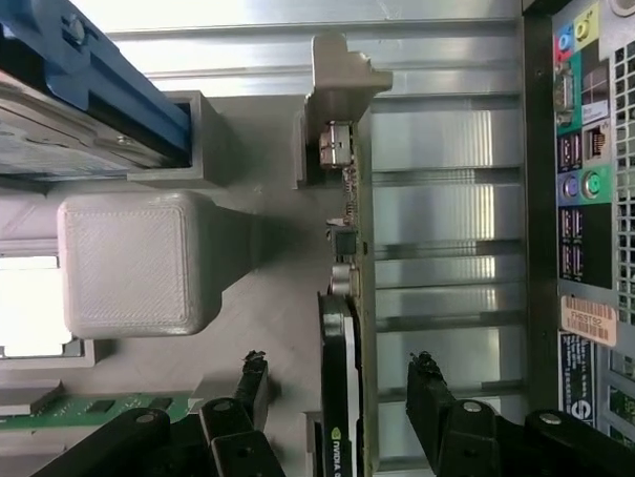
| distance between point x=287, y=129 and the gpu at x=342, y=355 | 13cm |
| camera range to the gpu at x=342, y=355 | 14cm |
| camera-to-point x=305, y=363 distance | 22cm |
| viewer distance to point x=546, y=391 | 21cm |
